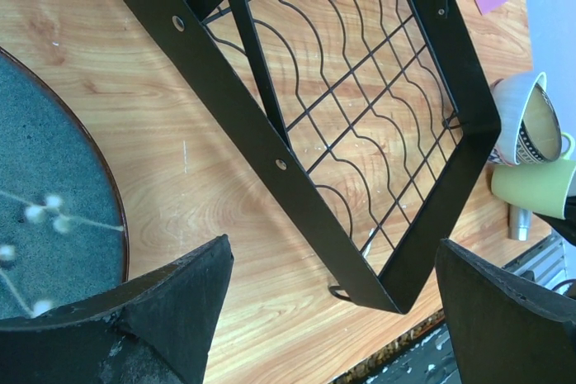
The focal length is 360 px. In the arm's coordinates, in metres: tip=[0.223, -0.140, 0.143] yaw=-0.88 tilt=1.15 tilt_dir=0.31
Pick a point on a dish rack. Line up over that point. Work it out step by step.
Dish rack: pixel (338, 84)
Where the gripper would land: (207, 242)
Error right in the image ≈ 0.110 m
Error up in the image ≈ 0.148 m
Image right, in the arm's axes = (cos(yaw), sin(yaw)) = (cos(-0.88), sin(-0.88)) = (0.637, -0.771)
Image up, in the arm's axes = (-sin(yaw), cos(yaw)) = (0.771, 0.637)
Move = error right × image right + error up × image up = 0.110 × (0.637, -0.771) + 0.148 × (0.771, 0.637) = (0.184, 0.009) m
New position = tip + move = (0.223, -0.140) + (0.184, 0.009) = (0.407, -0.131) m
Distance to move = √(0.184² + 0.009²) = 0.184 m
Already lined up (within 0.02 m)? 0.184 ≥ 0.02, so no
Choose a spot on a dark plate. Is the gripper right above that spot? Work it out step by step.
Dark plate: pixel (54, 235)
Where the gripper would land: (207, 242)
Error right in the image ≈ -0.088 m
Error up in the image ≈ 0.002 m
Image right, in the arm's axes = (cos(yaw), sin(yaw)) = (cos(-0.88), sin(-0.88)) = (0.637, -0.771)
Image up, in the arm's axes = (-sin(yaw), cos(yaw)) = (0.771, 0.637)
Move = error right × image right + error up × image up = -0.088 × (0.637, -0.771) + 0.002 × (0.771, 0.637) = (-0.055, 0.069) m
New position = tip + move = (0.223, -0.140) + (-0.055, 0.069) = (0.168, -0.071) m
Distance to move = √((-0.055)² + 0.069²) = 0.088 m
Lined up (within 0.02 m)? 0.088 ≥ 0.02, so no
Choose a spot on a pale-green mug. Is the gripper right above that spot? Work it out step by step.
Pale-green mug: pixel (535, 186)
Where the gripper would land: (207, 242)
Error right in the image ≈ 0.425 m
Error up in the image ≈ 0.084 m
Image right, in the arm's axes = (cos(yaw), sin(yaw)) = (cos(-0.88), sin(-0.88)) = (0.637, -0.771)
Image up, in the arm's axes = (-sin(yaw), cos(yaw)) = (0.771, 0.637)
Move = error right × image right + error up × image up = 0.425 × (0.637, -0.771) + 0.084 × (0.771, 0.637) = (0.335, -0.274) m
New position = tip + move = (0.223, -0.140) + (0.335, -0.274) = (0.558, -0.414) m
Distance to move = √(0.335² + (-0.274)²) = 0.433 m
Lined up (within 0.02 m)? 0.433 ≥ 0.02, so no
